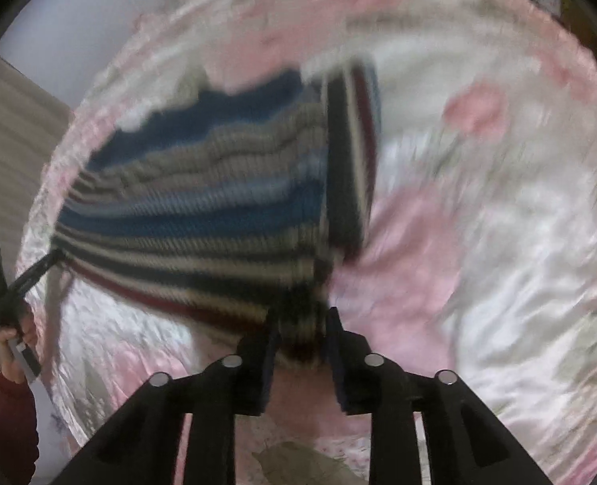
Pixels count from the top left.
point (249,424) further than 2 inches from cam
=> Yes
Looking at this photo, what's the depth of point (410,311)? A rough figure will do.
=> That's 5 inches.
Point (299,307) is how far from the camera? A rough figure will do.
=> 6 inches, roughly.
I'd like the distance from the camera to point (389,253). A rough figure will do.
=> I'd say 6 inches.
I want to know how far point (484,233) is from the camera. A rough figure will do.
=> 5 inches from the camera.
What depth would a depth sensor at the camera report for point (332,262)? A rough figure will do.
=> 6 inches or so.
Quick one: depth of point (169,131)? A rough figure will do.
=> Close to 11 inches.
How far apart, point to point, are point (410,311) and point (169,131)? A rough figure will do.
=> Looks like 14 inches.
